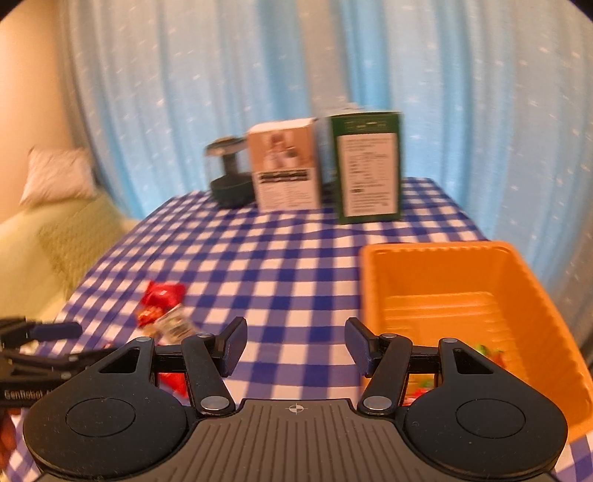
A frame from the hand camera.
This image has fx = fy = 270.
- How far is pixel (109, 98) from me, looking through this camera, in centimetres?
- ~94.5 centimetres
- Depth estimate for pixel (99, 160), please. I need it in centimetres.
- ~118.2 centimetres
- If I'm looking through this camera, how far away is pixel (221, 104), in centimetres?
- ~81.9 centimetres
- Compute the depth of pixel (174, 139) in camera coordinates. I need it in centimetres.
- ~97.4 centimetres
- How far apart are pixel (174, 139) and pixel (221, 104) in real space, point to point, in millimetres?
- ~287 millimetres
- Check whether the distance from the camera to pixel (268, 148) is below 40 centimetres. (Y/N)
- N
